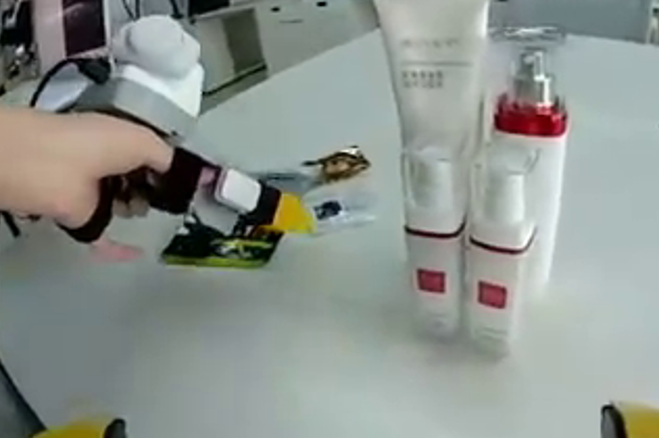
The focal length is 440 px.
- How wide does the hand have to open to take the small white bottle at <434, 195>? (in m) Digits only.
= 0.027
